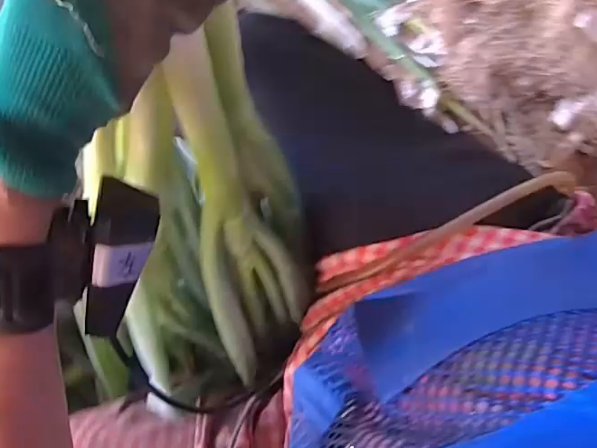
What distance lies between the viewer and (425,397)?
0.23 meters

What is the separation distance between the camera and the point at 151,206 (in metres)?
0.24

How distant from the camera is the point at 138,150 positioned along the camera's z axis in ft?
0.93

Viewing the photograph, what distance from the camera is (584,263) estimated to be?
271mm

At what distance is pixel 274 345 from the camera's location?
20.72 inches

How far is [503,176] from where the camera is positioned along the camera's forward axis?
43.9 centimetres

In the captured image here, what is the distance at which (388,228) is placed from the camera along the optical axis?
17.41 inches

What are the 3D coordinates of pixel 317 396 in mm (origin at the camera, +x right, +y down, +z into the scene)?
(7, 104, 331)

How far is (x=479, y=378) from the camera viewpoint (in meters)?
0.21

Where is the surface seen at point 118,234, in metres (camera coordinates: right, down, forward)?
(-0.078, 0.006, 0.231)

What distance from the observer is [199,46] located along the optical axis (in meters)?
0.24
